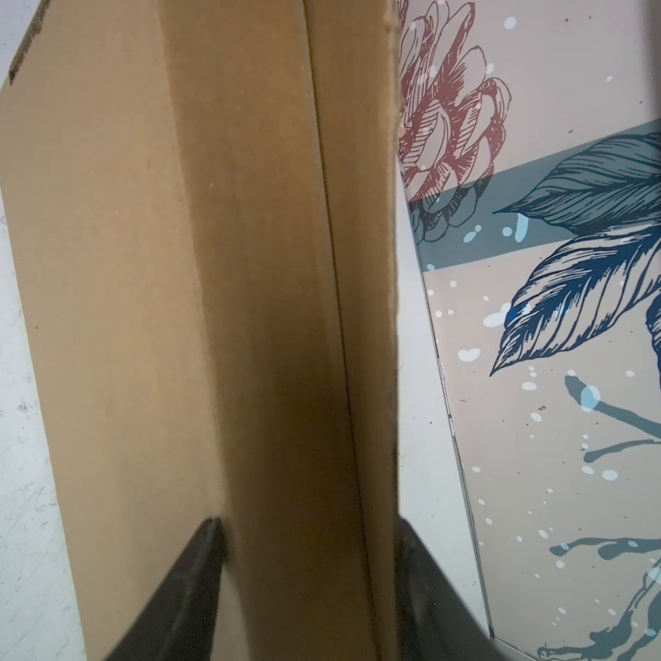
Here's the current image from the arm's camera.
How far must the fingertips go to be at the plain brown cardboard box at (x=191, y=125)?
Looks like 3.9 inches.
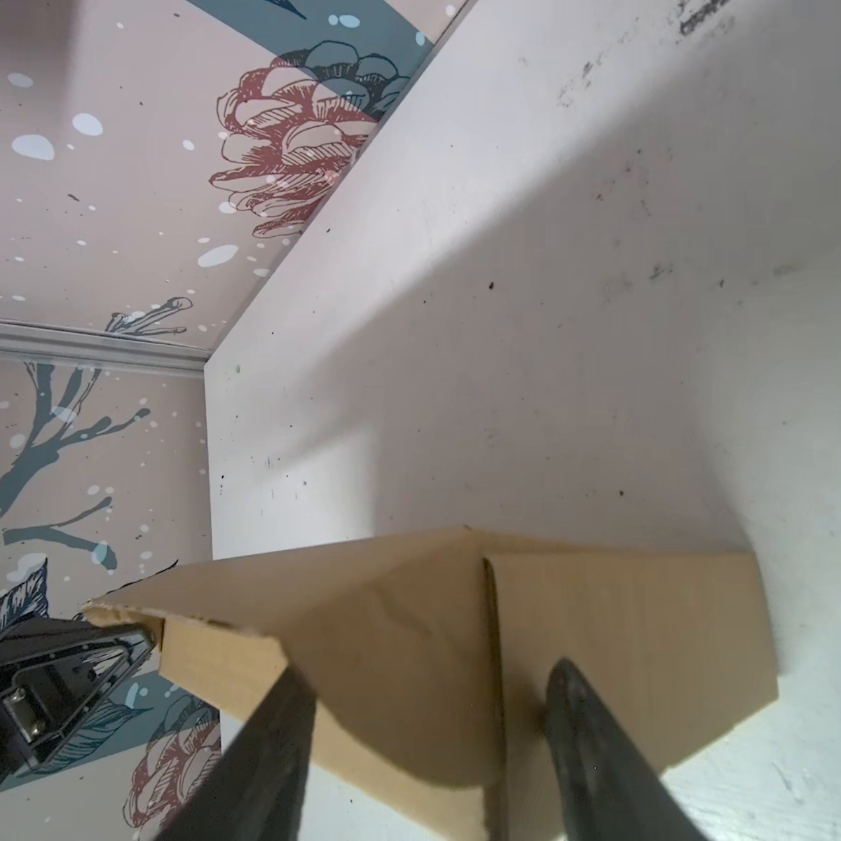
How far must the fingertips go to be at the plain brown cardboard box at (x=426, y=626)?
Looks like 0.4 inches.
